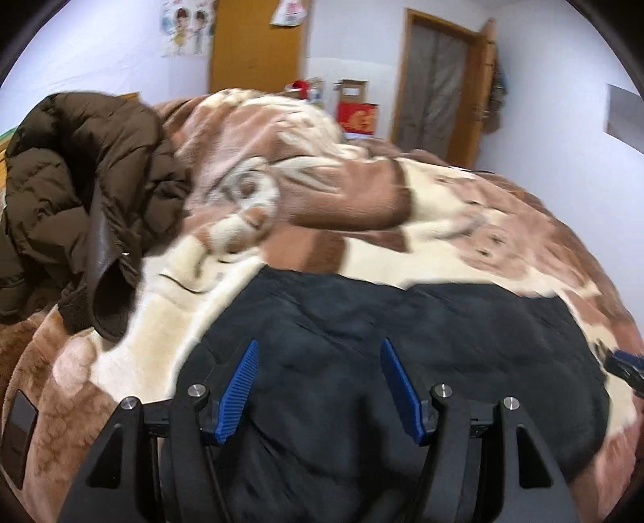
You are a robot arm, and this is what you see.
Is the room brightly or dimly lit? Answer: The room is brightly lit.
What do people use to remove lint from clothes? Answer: A lint roller
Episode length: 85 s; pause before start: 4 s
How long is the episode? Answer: The episode is 85 s long.
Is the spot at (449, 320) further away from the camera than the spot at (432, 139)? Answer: No.
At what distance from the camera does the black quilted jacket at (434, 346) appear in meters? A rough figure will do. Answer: 0.17
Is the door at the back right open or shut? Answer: The door at the back right is open.
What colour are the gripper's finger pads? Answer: The finger pads are blue.
